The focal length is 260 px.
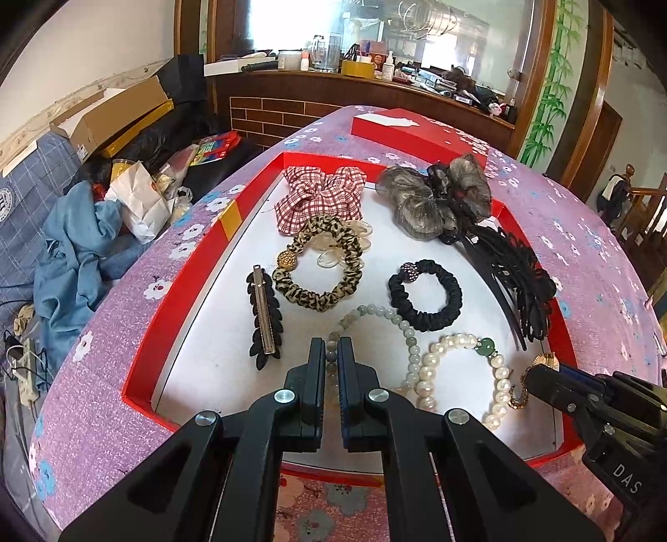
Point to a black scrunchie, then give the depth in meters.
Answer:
[425, 298], 0.163 meters

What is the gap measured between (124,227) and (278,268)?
0.678 metres

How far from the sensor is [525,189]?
385 mm

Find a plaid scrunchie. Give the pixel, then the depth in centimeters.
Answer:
(321, 196), 17.9 centimeters

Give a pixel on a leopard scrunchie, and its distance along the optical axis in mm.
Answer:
(319,267), 169 mm

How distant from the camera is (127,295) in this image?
0.142 meters

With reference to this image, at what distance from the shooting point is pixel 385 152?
1.166 ft

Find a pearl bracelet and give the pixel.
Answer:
(425, 375)

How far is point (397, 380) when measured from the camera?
12.7cm

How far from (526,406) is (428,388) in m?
0.082

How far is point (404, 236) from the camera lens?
206 mm

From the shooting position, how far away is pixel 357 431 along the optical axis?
6.7cm

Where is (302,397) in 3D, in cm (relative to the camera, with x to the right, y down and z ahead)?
(-1.0, 4.1, 8.1)

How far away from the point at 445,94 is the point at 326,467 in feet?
2.887

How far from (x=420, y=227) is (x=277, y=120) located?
881 mm

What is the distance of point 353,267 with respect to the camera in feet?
0.478

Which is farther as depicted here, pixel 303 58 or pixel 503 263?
pixel 303 58

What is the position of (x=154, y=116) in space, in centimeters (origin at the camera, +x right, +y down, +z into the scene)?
(-61.5, -56.3, 59.0)

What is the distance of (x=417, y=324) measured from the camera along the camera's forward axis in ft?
0.483

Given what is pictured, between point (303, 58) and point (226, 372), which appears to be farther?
point (303, 58)

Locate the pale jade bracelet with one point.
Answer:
[411,338]

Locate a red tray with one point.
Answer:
[144, 355]

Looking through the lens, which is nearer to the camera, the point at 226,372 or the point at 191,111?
the point at 226,372
